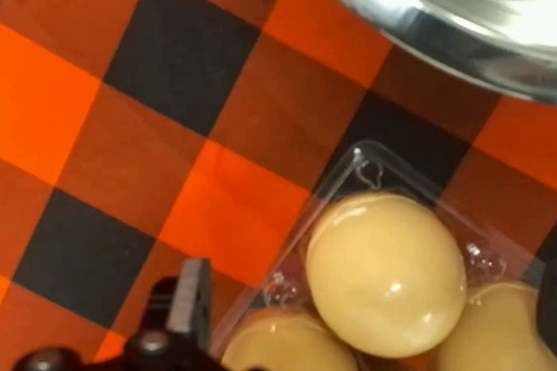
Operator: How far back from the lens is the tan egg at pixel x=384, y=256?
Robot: 6.3 inches.
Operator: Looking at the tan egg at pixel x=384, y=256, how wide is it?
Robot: 1.7 inches.
